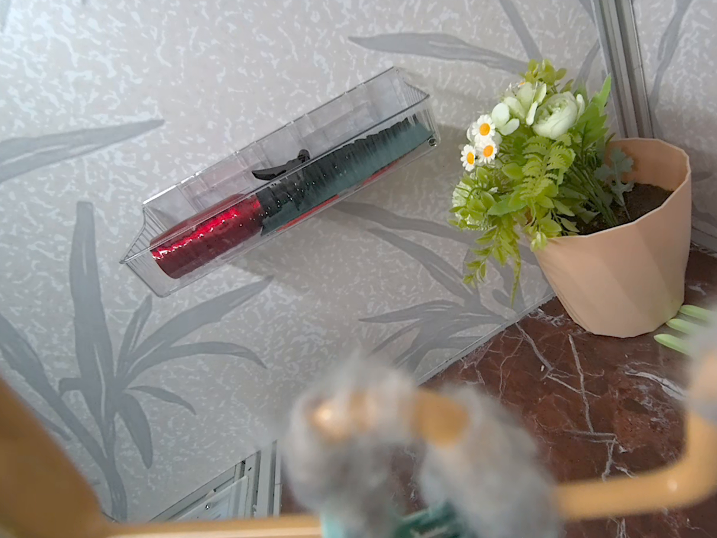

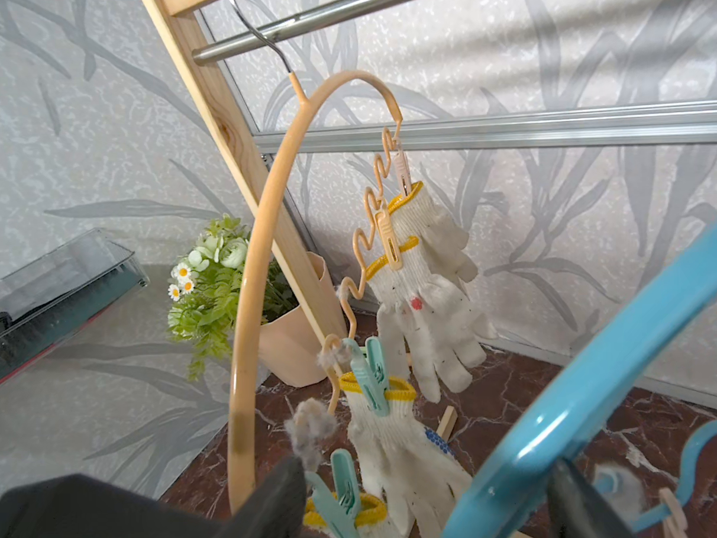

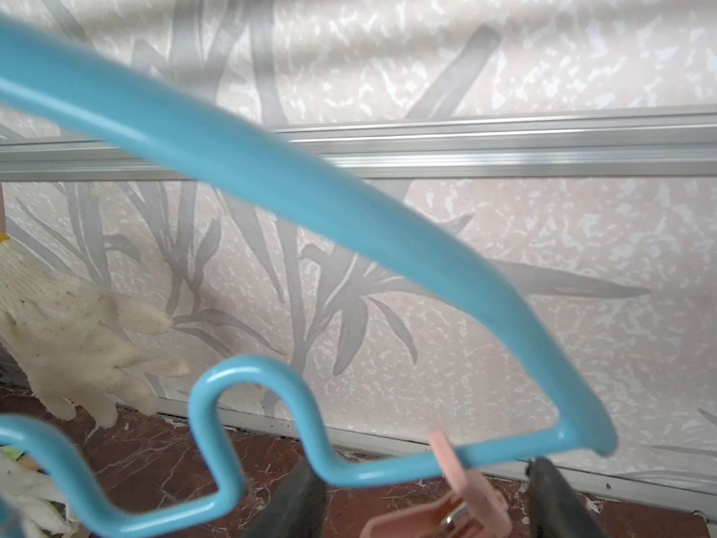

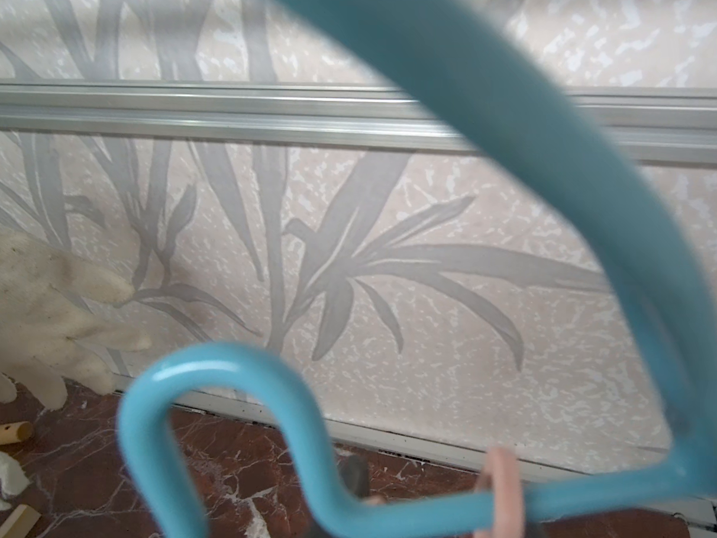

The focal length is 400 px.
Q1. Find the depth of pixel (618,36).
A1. about 8 inches

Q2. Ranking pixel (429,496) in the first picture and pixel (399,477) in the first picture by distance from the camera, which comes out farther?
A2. pixel (399,477) in the first picture

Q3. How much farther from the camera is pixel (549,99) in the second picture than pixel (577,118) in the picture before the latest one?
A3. 8 inches

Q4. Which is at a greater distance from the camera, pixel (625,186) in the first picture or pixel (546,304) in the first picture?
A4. pixel (546,304) in the first picture

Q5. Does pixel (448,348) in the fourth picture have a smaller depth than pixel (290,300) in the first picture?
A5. yes

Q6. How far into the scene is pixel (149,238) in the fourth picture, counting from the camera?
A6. about 19 inches

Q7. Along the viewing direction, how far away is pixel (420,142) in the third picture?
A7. about 11 inches

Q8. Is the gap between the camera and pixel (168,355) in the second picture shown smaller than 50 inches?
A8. yes

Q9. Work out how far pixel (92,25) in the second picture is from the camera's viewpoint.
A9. about 26 inches

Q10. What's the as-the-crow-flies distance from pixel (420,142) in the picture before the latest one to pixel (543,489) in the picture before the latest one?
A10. about 9 inches

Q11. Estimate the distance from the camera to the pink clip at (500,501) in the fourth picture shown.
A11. about 3 inches

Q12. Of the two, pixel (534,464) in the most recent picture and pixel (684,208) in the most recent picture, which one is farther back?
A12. pixel (534,464) in the most recent picture

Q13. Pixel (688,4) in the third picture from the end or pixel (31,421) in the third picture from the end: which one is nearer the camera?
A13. pixel (688,4) in the third picture from the end

